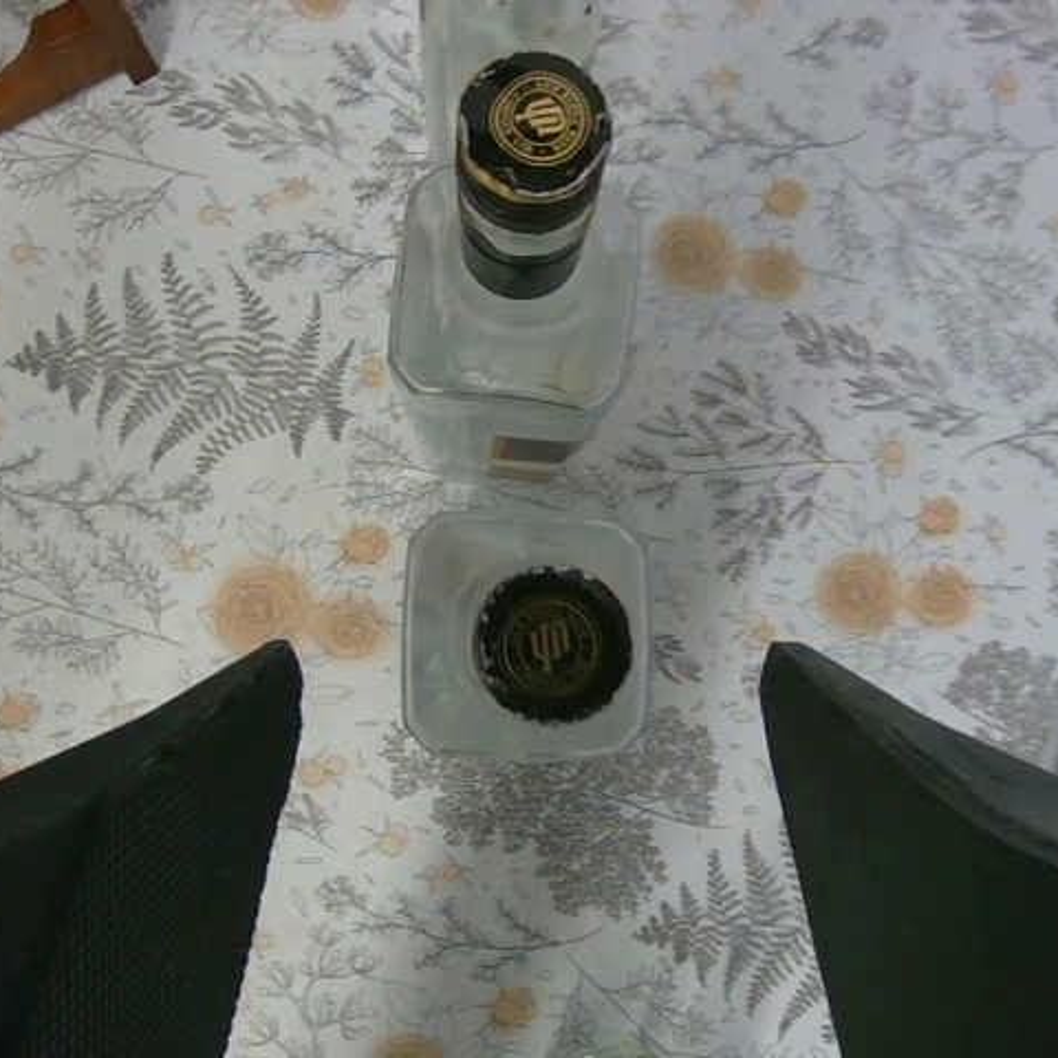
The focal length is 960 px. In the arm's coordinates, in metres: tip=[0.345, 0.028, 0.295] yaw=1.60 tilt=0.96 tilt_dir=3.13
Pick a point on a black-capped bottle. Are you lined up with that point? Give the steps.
Black-capped bottle: pixel (521, 232)
Going straight down, the gripper lands at: (531, 653)
Error right in the image ≈ -0.002 m
Error up in the image ≈ 0.081 m
Image right, in the arm's axes = (cos(yaw), sin(yaw)) = (cos(1.60), sin(1.60)) = (-0.029, 1.000)
Image up, in the arm's axes = (-sin(yaw), cos(yaw)) = (-1.000, -0.029)
Move = error right × image right + error up × image up = -0.002 × (-0.029, 1.000) + 0.081 × (-1.000, -0.029) = (-0.081, -0.004) m
Target = tip + move = (0.345, 0.028) + (-0.081, -0.004) = (0.264, 0.024) m
Length of the move = √((-0.081)² + (-0.004)²) = 0.081 m
Lined up (within 0.02 m)? 0.081 ≥ 0.02, so no
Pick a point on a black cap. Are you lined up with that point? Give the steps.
Black cap: pixel (554, 655)
Going straight down, the gripper lands at: (531, 653)
Error right in the image ≈ 0.004 m
Error up in the image ≈ -0.001 m
Image right, in the arm's axes = (cos(yaw), sin(yaw)) = (cos(1.60), sin(1.60)) = (-0.029, 1.000)
Image up, in the arm's axes = (-sin(yaw), cos(yaw)) = (-1.000, -0.029)
Move = error right × image right + error up × image up = 0.004 × (-0.029, 1.000) + (-0.001) × (-1.000, -0.029) = (0.001, 0.004) m
Target = tip + move = (0.345, 0.028) + (0.001, 0.004) = (0.346, 0.032) m
Length of the move = √(0.001² + 0.004²) = 0.004 m
Lined up (within 0.02 m)? 0.004 < 0.02, so yes
